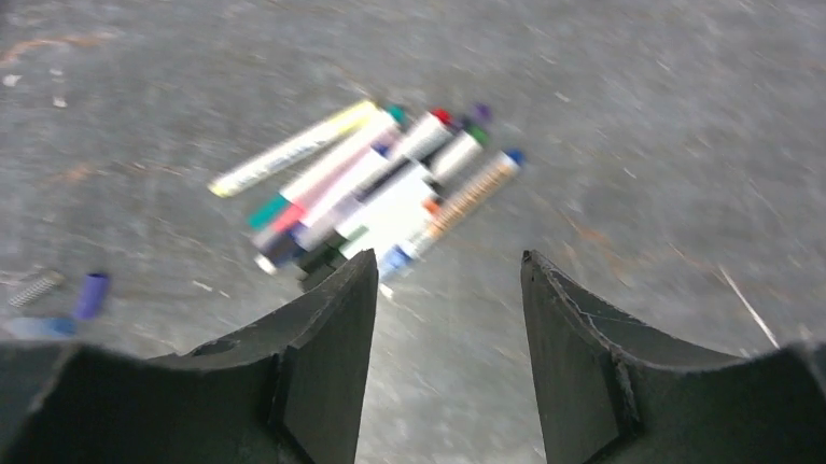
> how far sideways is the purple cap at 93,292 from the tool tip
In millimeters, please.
245 mm to the left, approximately.
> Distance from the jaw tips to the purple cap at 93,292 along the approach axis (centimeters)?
7.2 cm more.
